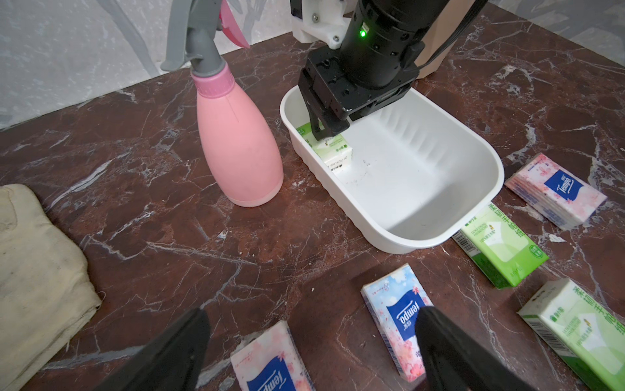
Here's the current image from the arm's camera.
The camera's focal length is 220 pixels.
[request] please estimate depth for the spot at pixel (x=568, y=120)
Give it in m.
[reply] 0.339 m.
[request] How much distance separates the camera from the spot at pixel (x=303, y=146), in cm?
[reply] 24.4 cm.
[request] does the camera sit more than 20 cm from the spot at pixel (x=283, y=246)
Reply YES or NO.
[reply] YES.
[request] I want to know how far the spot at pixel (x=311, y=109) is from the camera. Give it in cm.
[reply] 25.1 cm.
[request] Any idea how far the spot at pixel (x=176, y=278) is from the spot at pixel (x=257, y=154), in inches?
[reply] 6.3 in.
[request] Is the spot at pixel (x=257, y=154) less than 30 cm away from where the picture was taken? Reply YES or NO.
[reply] YES.
